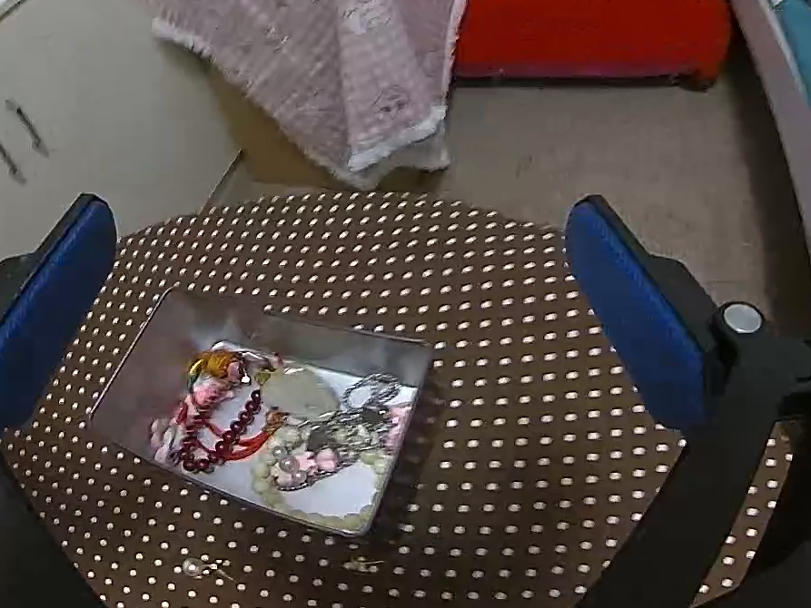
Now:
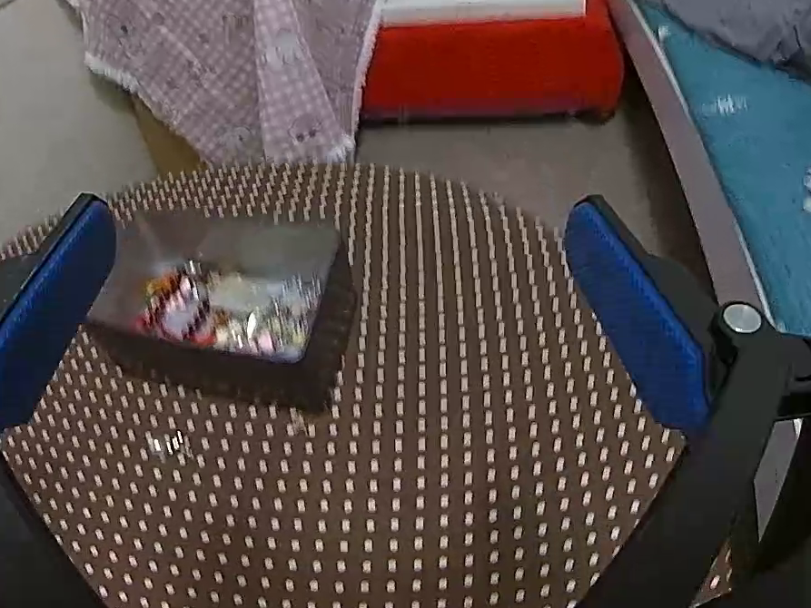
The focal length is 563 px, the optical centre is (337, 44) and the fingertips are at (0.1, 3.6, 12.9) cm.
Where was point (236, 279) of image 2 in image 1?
[294, 371]
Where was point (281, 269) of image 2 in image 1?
[349, 356]
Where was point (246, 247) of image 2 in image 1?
[307, 332]
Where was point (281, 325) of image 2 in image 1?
[348, 435]
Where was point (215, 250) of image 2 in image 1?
[267, 334]
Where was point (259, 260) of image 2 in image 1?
[321, 347]
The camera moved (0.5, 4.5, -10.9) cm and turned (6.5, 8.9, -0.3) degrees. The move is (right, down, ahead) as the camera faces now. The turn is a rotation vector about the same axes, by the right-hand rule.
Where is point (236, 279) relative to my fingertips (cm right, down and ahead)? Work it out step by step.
Match in image 1: (294, 371)
Lens distortion: too large to triangulate
Depth ≈ 35.0 cm
Right of the camera ≈ -6.7 cm
Down from the camera ≈ 15.8 cm
From the fingertips = (right, down, depth) - fingertips = (-6.7, 15.8, 35.0) - (0.1, 3.6, 12.9) = (-6.8, 12.2, 22.1) cm
Would the fingertips close on that exact spot? no
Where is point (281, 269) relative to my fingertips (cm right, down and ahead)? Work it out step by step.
Match in image 1: (349, 356)
Lens distortion: too large to triangulate
Depth ≈ 34.0 cm
Right of the camera ≈ -3.5 cm
Down from the camera ≈ 14.5 cm
From the fingertips = (right, down, depth) - fingertips = (-3.5, 14.5, 34.0) - (0.1, 3.6, 12.9) = (-3.6, 10.9, 21.1) cm
Would the fingertips close on that exact spot? no
